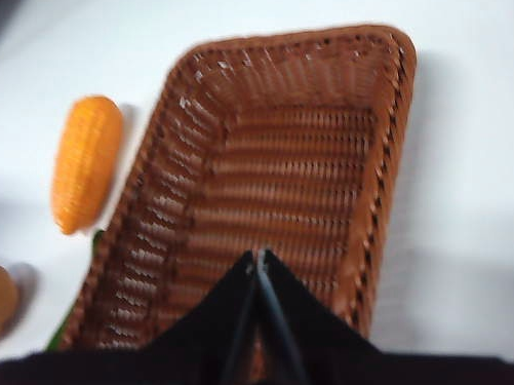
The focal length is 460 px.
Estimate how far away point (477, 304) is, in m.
0.272
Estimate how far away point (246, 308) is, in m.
0.098
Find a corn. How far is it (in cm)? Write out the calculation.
Location: (87, 154)
Endpoints: (68, 233), (101, 96)
Size in the image = √((101 − 68)² + (233 − 96)²) = 141 px
Physical size ≈ 12.8 cm
Depth = focal length × physical size / size in the image = 460 × 12.8 / 141 = 41.8 cm
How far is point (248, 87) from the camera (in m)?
0.388
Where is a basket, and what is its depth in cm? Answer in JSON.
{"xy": [272, 143], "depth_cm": 37.6}
